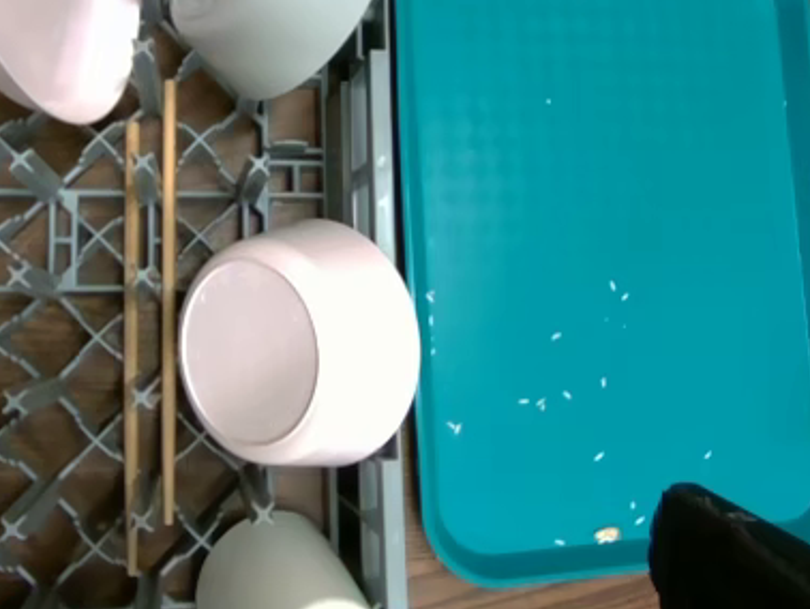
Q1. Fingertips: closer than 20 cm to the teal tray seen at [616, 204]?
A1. no

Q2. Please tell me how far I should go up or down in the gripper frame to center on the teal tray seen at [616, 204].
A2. Move 92 mm down.

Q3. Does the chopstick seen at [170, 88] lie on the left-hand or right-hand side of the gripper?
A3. That's left.

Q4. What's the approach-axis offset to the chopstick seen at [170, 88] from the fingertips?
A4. Estimated 321 mm.

